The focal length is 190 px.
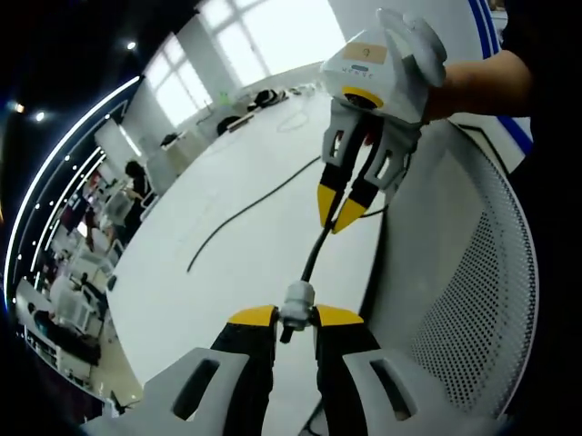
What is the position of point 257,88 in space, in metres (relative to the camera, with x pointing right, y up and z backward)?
(-0.472, 1.720, -2.052)

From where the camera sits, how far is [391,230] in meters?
0.334

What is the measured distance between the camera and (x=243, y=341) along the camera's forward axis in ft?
0.216

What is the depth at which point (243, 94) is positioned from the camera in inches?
85.88

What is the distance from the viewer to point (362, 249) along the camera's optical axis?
339mm

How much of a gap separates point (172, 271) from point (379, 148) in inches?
24.25

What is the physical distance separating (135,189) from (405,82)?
8.577ft

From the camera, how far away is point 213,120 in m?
1.424

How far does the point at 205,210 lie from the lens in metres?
0.637

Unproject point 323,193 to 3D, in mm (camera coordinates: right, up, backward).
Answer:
(29, 26, -185)

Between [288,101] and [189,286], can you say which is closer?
[189,286]

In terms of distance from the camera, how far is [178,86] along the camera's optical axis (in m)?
2.272

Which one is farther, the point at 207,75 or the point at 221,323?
the point at 207,75

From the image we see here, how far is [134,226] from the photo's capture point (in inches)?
65.75

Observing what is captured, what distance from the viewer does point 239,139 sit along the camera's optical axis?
3.314ft

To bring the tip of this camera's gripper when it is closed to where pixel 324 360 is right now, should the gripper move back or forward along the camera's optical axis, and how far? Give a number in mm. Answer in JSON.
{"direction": "back", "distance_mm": 59}

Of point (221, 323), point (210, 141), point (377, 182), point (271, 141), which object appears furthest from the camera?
point (210, 141)

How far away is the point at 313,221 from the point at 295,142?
1.401 ft

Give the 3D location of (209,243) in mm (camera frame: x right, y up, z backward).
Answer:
(-241, -67, -510)

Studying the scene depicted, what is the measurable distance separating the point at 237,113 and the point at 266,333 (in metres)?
1.812

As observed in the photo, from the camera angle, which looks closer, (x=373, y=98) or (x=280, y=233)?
(x=373, y=98)

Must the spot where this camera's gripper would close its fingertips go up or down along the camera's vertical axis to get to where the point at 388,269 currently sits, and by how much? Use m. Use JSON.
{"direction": "down", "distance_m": 0.026}

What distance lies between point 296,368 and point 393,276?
220 millimetres

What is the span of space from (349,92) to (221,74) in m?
2.924

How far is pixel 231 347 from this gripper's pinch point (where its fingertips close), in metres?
0.062

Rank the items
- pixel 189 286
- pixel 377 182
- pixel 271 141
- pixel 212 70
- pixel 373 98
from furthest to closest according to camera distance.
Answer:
pixel 212 70, pixel 271 141, pixel 189 286, pixel 377 182, pixel 373 98

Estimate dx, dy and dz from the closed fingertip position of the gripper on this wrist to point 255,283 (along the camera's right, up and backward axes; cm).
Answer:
(-8.2, -7.2, -25.9)
